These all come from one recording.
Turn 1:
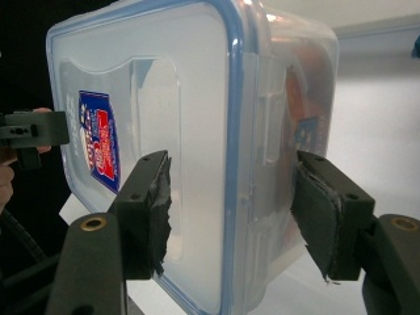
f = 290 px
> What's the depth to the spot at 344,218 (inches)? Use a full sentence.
Seen from the camera, the spot at 344,218 lies at a depth of 2.8 inches.
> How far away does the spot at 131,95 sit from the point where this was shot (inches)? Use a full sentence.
From the look of it, the spot at 131,95 is 6.1 inches from the camera.
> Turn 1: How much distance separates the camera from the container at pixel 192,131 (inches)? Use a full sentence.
The container at pixel 192,131 appears at a camera distance of 3.8 inches.
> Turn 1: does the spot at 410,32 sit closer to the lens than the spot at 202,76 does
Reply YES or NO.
NO
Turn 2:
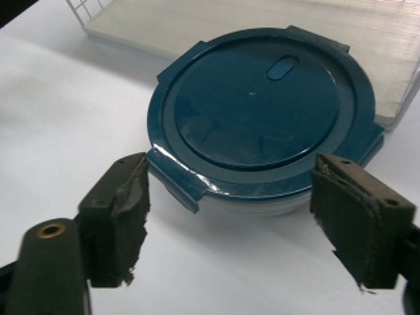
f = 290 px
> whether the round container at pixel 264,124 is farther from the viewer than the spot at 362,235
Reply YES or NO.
YES
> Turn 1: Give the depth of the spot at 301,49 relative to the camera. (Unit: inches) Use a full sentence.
From the lens, the spot at 301,49 is about 3.7 inches away.
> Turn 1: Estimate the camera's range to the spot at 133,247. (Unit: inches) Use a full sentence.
In camera coordinates, the spot at 133,247 has a depth of 2.8 inches.
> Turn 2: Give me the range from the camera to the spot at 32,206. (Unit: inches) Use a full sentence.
The camera is separated from the spot at 32,206 by 10.4 inches.
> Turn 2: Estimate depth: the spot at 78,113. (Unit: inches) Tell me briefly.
The spot at 78,113 sits 12.5 inches from the camera.
